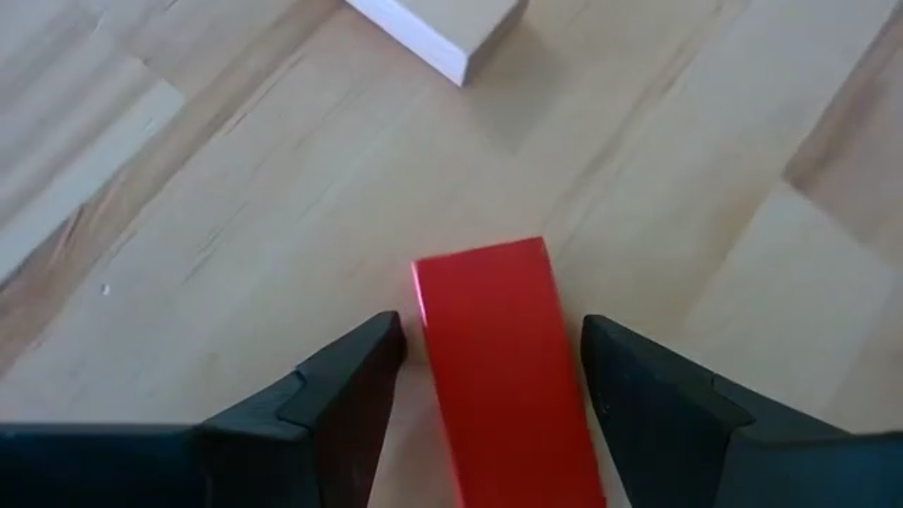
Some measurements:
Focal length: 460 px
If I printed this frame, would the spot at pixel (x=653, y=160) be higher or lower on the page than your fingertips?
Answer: higher
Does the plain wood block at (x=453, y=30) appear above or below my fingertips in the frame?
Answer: above
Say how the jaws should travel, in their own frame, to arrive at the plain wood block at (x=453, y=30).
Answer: left: 1.0 cm, up: 6.9 cm, forward: 2.0 cm
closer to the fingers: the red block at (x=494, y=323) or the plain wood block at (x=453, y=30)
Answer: red block
